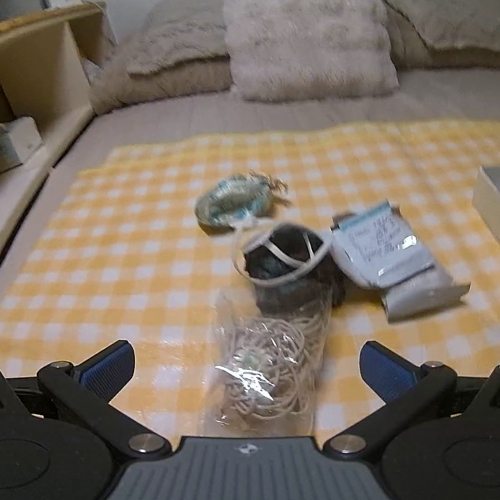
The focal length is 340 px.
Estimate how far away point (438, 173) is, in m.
0.399
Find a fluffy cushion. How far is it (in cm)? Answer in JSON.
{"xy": [308, 22], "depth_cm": 54.1}
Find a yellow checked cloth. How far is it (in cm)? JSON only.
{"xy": [138, 260], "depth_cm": 34.8}
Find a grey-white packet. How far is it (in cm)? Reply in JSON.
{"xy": [385, 250], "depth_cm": 29.1}
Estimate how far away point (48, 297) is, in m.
0.313
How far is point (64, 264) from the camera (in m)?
0.349
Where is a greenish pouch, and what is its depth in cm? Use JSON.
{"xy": [234, 202], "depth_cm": 35.6}
